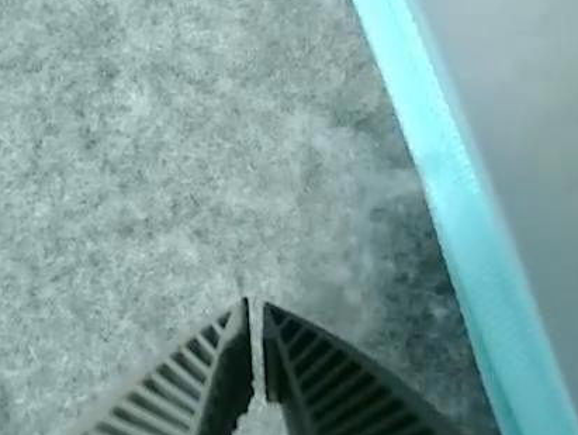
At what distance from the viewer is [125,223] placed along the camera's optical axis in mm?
176

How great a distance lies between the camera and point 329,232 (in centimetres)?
15.8

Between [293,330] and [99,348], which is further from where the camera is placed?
[99,348]

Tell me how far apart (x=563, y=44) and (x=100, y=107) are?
0.405 feet

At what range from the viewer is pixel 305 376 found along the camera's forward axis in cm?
10.9

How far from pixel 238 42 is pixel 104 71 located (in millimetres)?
41

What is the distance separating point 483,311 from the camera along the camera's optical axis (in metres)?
0.144

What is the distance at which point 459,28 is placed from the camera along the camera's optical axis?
154 mm

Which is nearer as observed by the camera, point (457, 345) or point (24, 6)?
point (457, 345)

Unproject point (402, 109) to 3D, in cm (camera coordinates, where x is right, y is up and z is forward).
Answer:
(2.8, 2.7, 15.4)

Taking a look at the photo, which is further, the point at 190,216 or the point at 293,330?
the point at 190,216

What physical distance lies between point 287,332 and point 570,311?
0.217 ft

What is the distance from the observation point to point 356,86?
6.35 inches

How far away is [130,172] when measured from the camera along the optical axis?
0.582ft

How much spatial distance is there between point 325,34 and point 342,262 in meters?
0.060

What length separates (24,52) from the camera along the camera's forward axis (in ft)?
0.635

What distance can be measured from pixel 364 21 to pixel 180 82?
53 mm

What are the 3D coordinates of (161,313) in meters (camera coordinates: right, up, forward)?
(-0.034, -0.025, 0.169)

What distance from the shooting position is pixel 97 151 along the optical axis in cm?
18.1

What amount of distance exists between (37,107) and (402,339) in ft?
0.408

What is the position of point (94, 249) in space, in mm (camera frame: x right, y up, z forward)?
(-54, -9, 178)
